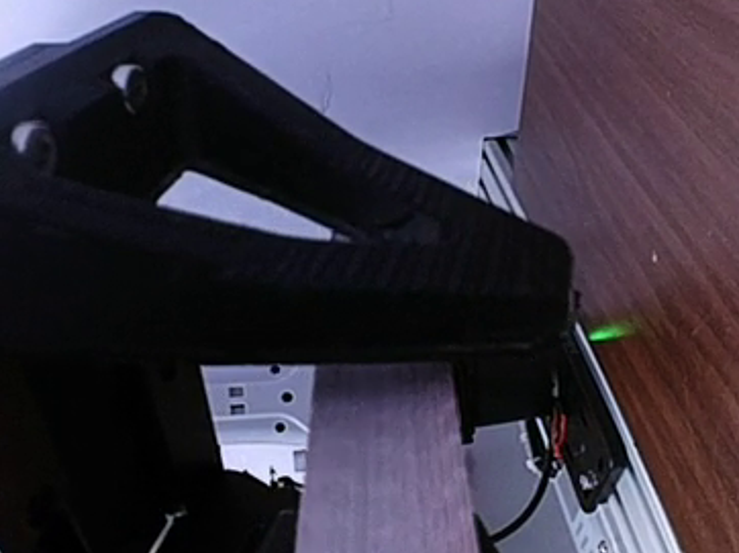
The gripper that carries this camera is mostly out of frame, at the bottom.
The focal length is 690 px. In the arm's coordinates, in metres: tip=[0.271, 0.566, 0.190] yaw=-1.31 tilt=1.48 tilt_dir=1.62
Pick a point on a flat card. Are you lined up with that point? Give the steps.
Flat card: pixel (386, 529)
Going straight down, the gripper lands at: (376, 546)
Offset right in the picture ≈ 0.019 m
Offset up in the picture ≈ 0.020 m
Picture right, in the arm's axes = (cos(yaw), sin(yaw)) = (cos(-1.31), sin(-1.31)) = (0.258, -0.966)
Picture up, in the arm's axes = (-sin(yaw), cos(yaw)) = (0.966, 0.258)
Move = offset right * picture right + offset up * picture up = 0.019 * (0.258, -0.966) + 0.020 * (0.966, 0.258) = (0.024, -0.013) m
New position = tip + move = (0.271, 0.566) + (0.024, -0.013) = (0.295, 0.553) m
Length of the move = sqrt(0.024^2 + (-0.013)^2) = 0.027 m
Lined up (within 0.02 m)? 0.027 >= 0.02, so no
